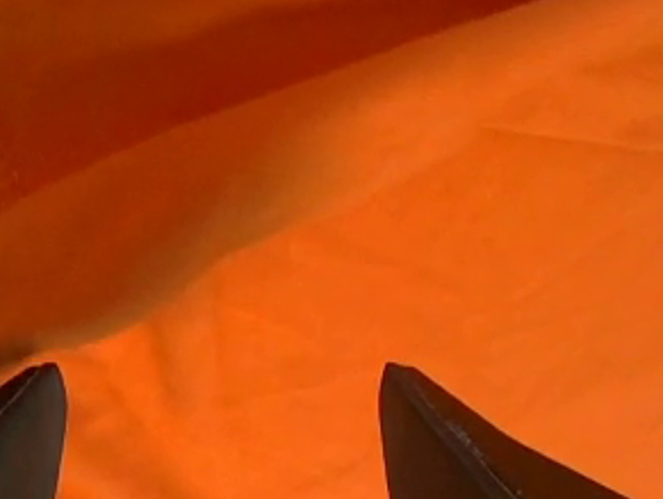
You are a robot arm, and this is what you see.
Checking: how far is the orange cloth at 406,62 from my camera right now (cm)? Roughly 16.1 centimeters from the viewpoint.
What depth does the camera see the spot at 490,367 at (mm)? That's 242 millimeters.
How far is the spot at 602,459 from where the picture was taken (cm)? It's about 28.2 centimeters away.
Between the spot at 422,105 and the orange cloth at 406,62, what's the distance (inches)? It's about 0.3 inches.
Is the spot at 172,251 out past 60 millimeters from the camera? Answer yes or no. Yes
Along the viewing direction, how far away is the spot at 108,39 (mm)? Roughly 154 millimeters from the viewpoint.
